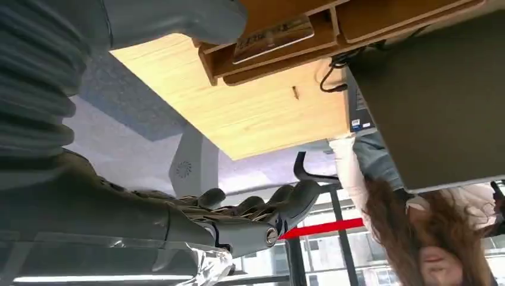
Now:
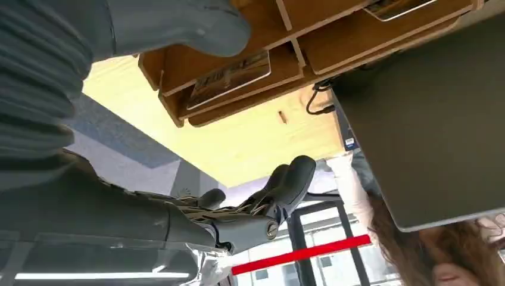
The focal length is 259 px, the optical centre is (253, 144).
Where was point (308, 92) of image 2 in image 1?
[324, 68]
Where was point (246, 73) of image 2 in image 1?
[288, 35]
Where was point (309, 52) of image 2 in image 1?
[344, 22]
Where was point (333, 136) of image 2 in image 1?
[340, 116]
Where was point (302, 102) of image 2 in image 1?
[317, 79]
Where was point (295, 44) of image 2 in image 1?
[333, 13]
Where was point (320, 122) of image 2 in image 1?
[330, 101]
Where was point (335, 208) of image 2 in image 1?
[329, 194]
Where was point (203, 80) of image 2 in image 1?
[245, 40]
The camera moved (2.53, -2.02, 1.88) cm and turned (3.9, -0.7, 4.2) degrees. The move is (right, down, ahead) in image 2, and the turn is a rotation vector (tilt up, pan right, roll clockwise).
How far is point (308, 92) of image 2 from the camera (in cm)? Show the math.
Match in image 1: (324, 68)
Lens distortion: small
With the camera's turn undone = (324, 68) rotated by (-3.9, 0.7, -4.2) degrees = (321, 82)
Shift in x = 321 - 308 = 13 px
Pixels from centre = 321 - 253 = 68 px
Depth = (focal length * move right - pixels from centre * move ahead) / shift = (259 * 2.53 - 68 * 1.88) / 13 = (655.27 - 127.84) / 13 = 527.43 / 13 = 40.6 cm
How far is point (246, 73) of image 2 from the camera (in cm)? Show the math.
Match in image 1: (288, 35)
Lens distortion: small
With the camera's turn undone = (288, 35) rotated by (-3.9, 0.7, -4.2) degrees = (283, 53)
Shift in x = 283 - 246 = 37 px
Pixels from centre = 283 - 253 = 30 px
Depth = (focal length * move right - pixels from centre * move ahead) / shift = (259 * 2.53 - 30 * 1.88) / 37 = (655.27 - 56.4) / 37 = 598.87 / 37 = 16.2 cm
